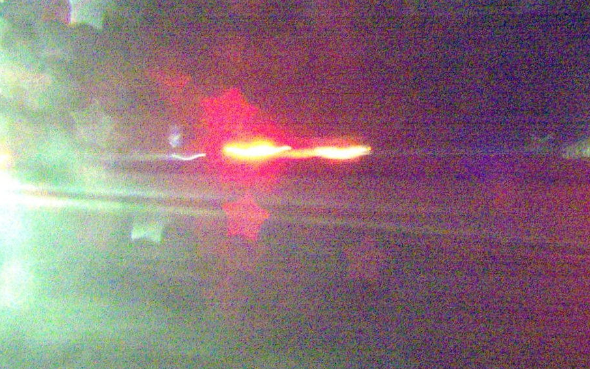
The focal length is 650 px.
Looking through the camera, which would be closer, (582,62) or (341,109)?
(582,62)

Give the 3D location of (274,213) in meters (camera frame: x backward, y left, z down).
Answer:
(-13.95, 0.46, 0.60)

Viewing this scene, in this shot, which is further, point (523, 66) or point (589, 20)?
point (589, 20)

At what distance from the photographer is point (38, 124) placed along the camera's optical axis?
74835 millimetres

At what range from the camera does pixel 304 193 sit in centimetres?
1356

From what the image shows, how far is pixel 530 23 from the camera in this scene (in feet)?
175

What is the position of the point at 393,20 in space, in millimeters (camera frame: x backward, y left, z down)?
(-57343, -8742, -14143)

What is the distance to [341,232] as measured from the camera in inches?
426

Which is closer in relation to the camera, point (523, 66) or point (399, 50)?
point (523, 66)

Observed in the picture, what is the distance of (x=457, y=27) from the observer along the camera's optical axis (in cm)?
5754

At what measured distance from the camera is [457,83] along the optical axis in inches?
1789

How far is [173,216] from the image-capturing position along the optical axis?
15731 mm

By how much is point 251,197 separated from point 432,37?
48.6m

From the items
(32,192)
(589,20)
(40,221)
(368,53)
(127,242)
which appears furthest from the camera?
(368,53)

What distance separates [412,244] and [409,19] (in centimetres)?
4913

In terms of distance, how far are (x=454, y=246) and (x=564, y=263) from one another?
1604mm

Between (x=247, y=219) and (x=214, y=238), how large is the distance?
10.1 ft

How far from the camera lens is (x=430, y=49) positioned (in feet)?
164

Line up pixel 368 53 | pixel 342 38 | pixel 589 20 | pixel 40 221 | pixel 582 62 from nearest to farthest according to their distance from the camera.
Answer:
pixel 40 221 → pixel 582 62 → pixel 589 20 → pixel 342 38 → pixel 368 53

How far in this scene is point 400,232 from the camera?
11.9 m

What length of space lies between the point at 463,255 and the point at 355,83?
146 ft

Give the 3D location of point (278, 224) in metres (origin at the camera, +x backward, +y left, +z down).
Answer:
(-13.70, 0.36, 0.81)

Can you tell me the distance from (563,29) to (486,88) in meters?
6.04
